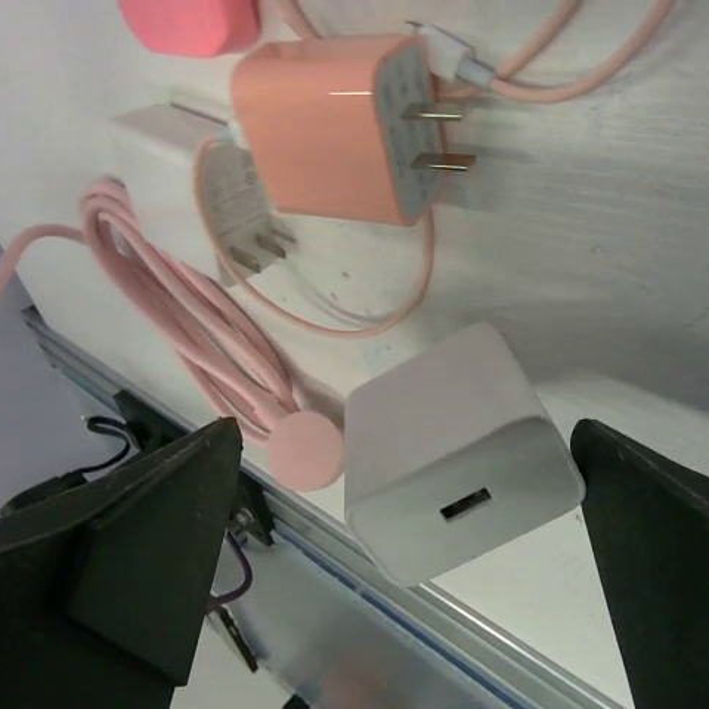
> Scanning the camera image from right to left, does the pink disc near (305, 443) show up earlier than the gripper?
no
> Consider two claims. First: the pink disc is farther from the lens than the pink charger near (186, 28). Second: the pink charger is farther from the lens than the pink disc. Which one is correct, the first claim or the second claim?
the first claim
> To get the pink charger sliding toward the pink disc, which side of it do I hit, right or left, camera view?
left
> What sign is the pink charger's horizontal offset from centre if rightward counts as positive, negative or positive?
negative
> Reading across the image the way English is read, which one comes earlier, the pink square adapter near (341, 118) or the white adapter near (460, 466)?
the pink square adapter
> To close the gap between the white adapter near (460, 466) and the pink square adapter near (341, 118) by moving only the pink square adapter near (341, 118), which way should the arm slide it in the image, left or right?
right
